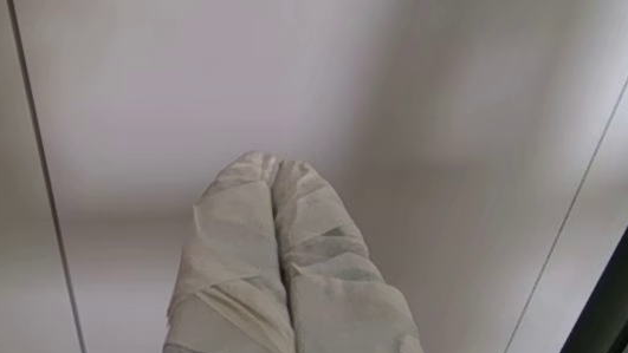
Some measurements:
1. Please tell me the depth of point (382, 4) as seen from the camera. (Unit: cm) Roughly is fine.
56
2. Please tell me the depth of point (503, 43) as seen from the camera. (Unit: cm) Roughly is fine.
60
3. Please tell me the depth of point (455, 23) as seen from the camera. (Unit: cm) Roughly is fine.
58
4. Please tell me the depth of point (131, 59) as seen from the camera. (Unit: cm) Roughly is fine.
54
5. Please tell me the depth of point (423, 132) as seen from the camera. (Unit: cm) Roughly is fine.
65
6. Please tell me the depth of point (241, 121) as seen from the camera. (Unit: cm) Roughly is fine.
60
